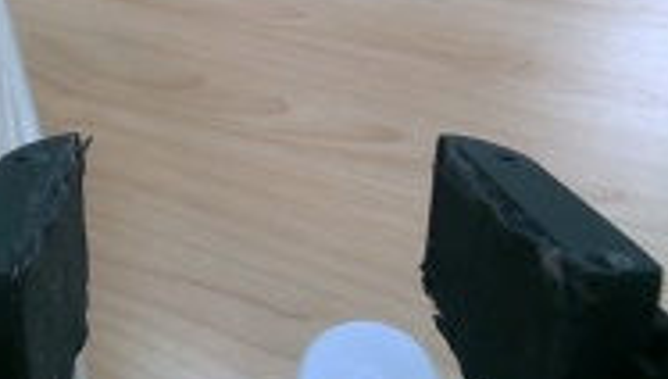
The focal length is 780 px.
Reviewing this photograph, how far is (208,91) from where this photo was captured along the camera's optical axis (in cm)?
34.3

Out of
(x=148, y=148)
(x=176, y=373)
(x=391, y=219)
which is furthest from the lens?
(x=148, y=148)

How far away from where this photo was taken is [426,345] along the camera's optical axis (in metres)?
0.26

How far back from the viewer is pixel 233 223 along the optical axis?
0.29 meters

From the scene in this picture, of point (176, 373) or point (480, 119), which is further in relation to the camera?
point (480, 119)

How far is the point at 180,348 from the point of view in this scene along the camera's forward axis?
0.26m

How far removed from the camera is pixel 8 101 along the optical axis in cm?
18.3

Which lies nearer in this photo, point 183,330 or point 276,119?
point 183,330

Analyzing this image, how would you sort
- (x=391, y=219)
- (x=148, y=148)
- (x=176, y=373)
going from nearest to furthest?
(x=176, y=373), (x=391, y=219), (x=148, y=148)

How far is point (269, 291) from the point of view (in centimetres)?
27.4

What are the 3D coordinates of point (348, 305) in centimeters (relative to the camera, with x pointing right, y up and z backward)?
(0.4, -3.9, -27.2)

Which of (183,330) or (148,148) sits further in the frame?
(148,148)

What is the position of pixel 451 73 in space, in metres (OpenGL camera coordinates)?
(0.050, 0.051, -0.352)

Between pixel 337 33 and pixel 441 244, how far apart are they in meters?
0.28

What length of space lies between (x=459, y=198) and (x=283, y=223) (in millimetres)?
203

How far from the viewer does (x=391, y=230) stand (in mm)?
293

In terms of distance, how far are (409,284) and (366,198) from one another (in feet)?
0.13

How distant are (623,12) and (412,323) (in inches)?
7.89

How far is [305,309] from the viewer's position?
27.1 centimetres

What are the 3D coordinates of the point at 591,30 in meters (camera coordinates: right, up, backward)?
(0.114, 0.072, -0.373)

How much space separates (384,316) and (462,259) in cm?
17.9

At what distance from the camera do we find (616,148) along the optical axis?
12.76 inches

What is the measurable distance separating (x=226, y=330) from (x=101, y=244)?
0.200 feet
